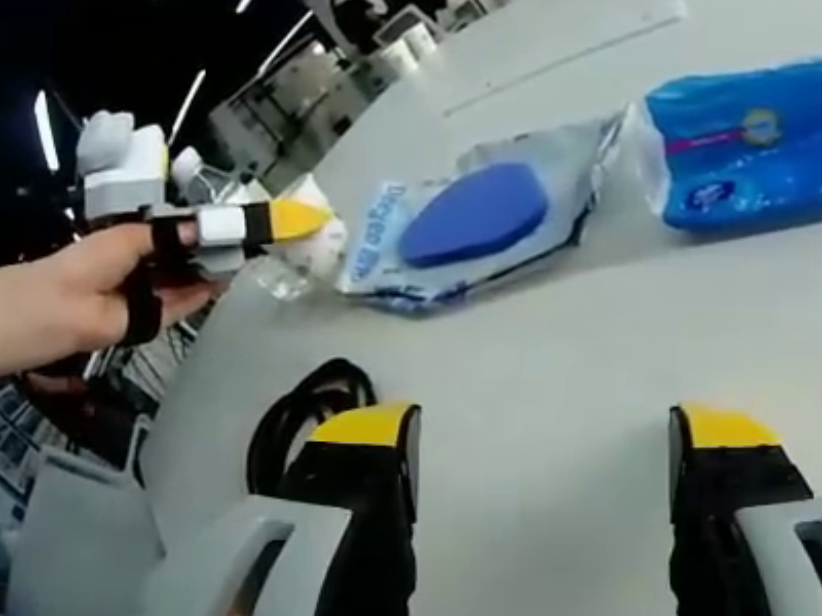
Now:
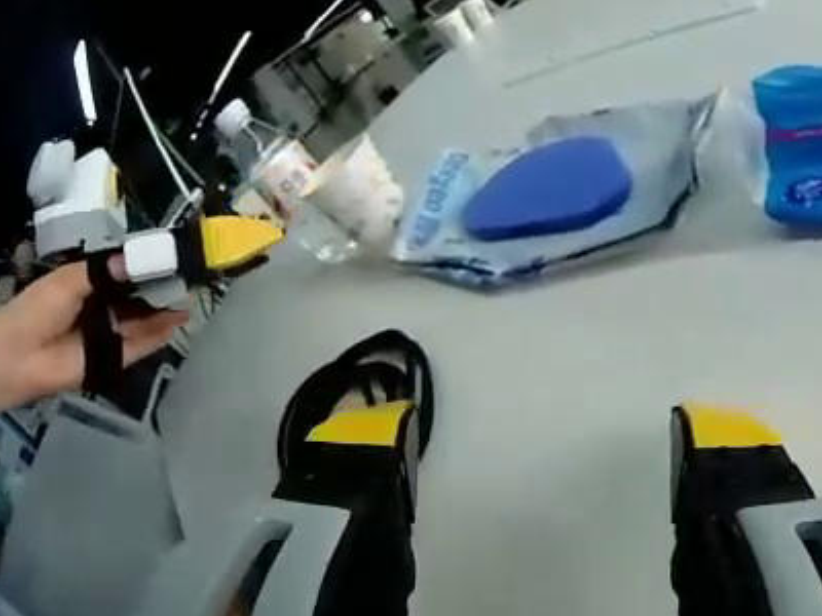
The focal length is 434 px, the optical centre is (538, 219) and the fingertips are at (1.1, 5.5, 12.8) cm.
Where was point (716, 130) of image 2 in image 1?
[622, 146]
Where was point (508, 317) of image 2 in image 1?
[440, 340]
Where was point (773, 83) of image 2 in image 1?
[665, 96]
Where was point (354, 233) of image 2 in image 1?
[303, 269]
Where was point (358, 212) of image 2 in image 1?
[306, 249]
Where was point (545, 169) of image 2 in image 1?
[471, 196]
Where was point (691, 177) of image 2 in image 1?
[589, 195]
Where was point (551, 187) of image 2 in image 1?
[477, 213]
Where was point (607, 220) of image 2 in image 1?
[523, 241]
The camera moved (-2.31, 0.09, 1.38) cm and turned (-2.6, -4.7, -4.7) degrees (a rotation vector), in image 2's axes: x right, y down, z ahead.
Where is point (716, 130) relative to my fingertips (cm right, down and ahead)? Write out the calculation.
Same point in image 1: (622, 146)
Lens distortion: too large to triangulate
Depth ≈ 18.7 cm
Right of the camera ≈ 8.2 cm
Down from the camera ≈ -4.2 cm
From the fingertips = (right, down, depth) - fingertips = (8.2, -4.2, 18.7) - (1.1, 5.5, 12.8) = (7.1, -9.7, 5.9) cm
If I closed now, would that point be between the fingertips? no
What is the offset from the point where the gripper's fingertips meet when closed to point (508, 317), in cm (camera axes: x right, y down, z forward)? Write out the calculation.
Same point in image 1: (440, 340)
Lens distortion: too large to triangulate
Depth ≈ 20.4 cm
Right of the camera = (x - centre x) * depth / focal length = (508 - 538) * 20.4 / 434 = -1.4 cm
Down from the camera = (y - centre y) * depth / focal length = (317 - 219) * 20.4 / 434 = 4.6 cm
From the fingertips = (right, down, depth) - fingertips = (-1.4, 4.6, 20.4) - (1.1, 5.5, 12.8) = (-2.5, -0.9, 7.6) cm
If I closed now, would that point be between the fingertips? no
